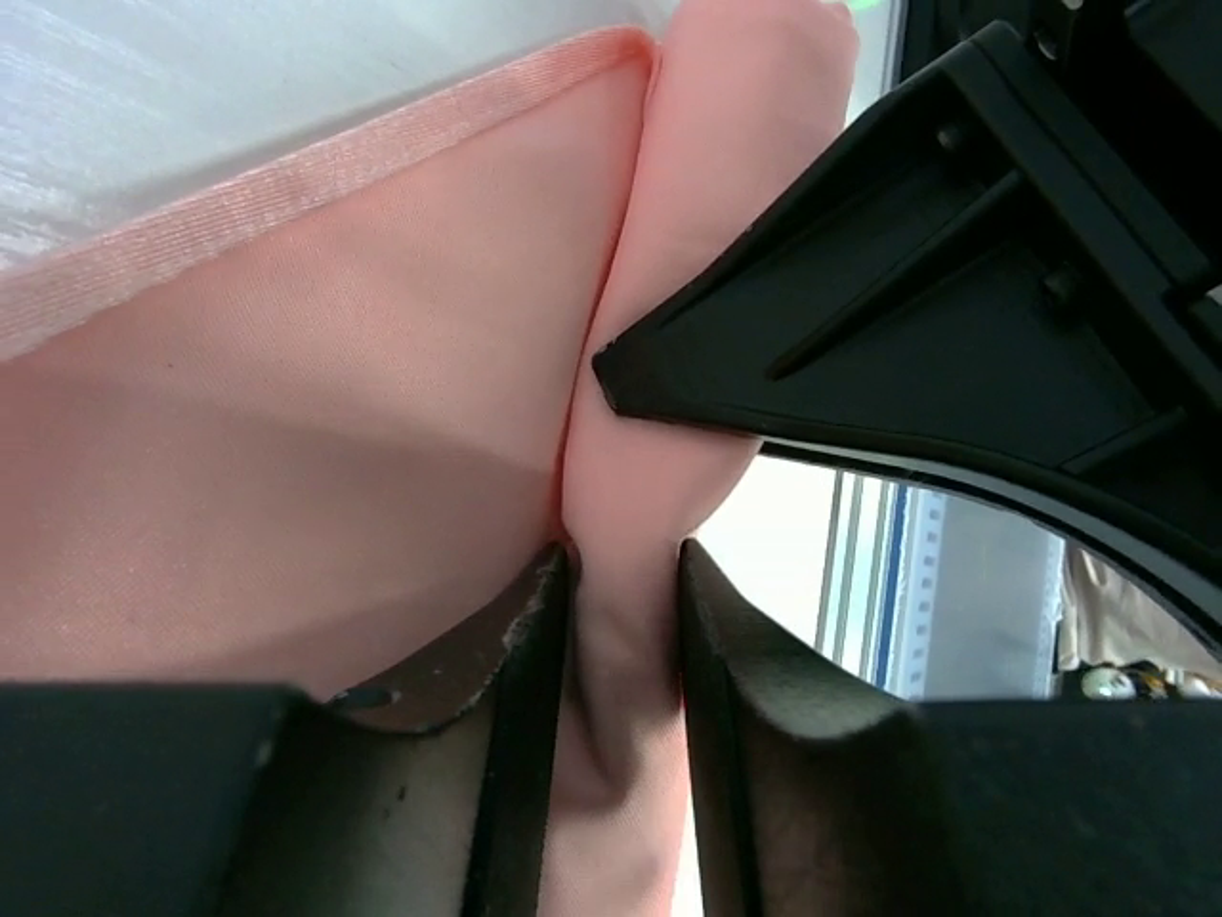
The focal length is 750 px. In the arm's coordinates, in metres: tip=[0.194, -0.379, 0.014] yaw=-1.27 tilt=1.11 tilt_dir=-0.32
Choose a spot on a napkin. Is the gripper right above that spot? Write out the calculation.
Napkin: at (621, 650)
Going straight down, the gripper lands at: (613, 555)
Gap right in the image ≈ -0.007 m
Gap up in the image ≈ -0.016 m
Image right, in the arm's axes = (cos(yaw), sin(yaw)) = (cos(-1.27), sin(-1.27)) = (0.296, -0.955)
Image up, in the arm's axes = (-sin(yaw), cos(yaw)) = (0.955, 0.296)
Move = gap right × image right + gap up × image up = -0.007 × (0.296, -0.955) + (-0.016) × (0.955, 0.296) = (-0.017, 0.002) m
New position = tip + move = (0.194, -0.379) + (-0.017, 0.002) = (0.177, -0.377) m
Length of the move = √((-0.017)² + 0.002²) = 0.017 m
Lined up (within 0.02 m)? 0.017 < 0.02, so yes
